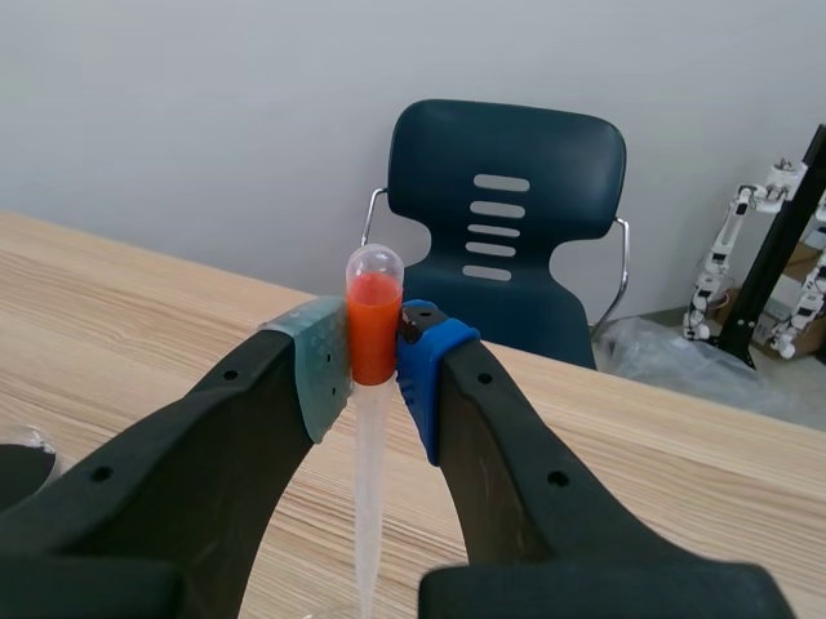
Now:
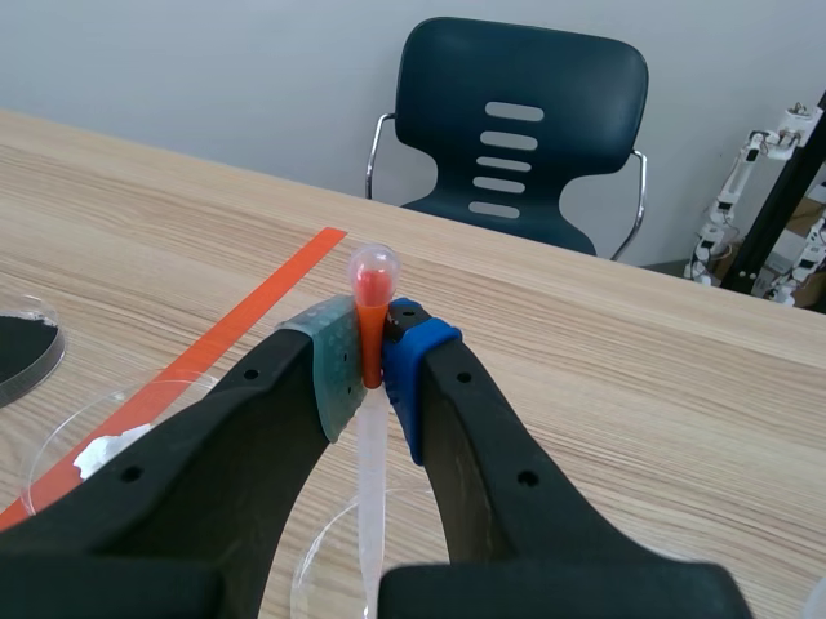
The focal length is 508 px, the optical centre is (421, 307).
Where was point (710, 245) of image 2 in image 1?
[707, 294]
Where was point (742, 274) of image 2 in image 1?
[741, 322]
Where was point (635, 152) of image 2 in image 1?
[618, 220]
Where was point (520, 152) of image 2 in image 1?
[509, 220]
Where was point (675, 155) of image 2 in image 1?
[666, 209]
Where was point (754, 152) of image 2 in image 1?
[743, 206]
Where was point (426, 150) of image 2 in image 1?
[419, 219]
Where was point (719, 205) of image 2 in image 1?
[713, 256]
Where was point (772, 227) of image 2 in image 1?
[768, 275]
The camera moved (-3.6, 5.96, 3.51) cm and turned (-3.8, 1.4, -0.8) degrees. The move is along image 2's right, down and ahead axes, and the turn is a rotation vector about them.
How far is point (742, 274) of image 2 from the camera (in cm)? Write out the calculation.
In image 1: (741, 322)
Lens distortion: small
With the camera's turn undone = (741, 322) rotated by (3.8, -1.4, 0.8) degrees = (724, 293)
Parallax in y = 293 - 274 = 19 px
Pixels from centre = 293 - 307 = -14 px
Depth = (focal length · move down - pixels from centre · move ahead) / parallax = (508 · 5.96 - (-14) · 3.51) / 19 = (3027.68 - (-49.14)) / 19 = 3076.82 / 19 = 161.9 cm
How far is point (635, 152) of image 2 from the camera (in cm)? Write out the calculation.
In image 1: (618, 220)
Lens distortion: small
With the camera's turn undone = (618, 220) rotated by (3.8, -1.4, 0.8) degrees = (608, 189)
Parallax in y = 189 - 152 = 37 px
Pixels from centre = 189 - 307 = -118 px
Depth = (focal length · move down - pixels from centre · move ahead) / parallax = (508 · 5.96 - (-118) · 3.51) / 37 = (3027.68 - (-414.18)) / 37 = 3441.86 / 37 = 93.0 cm
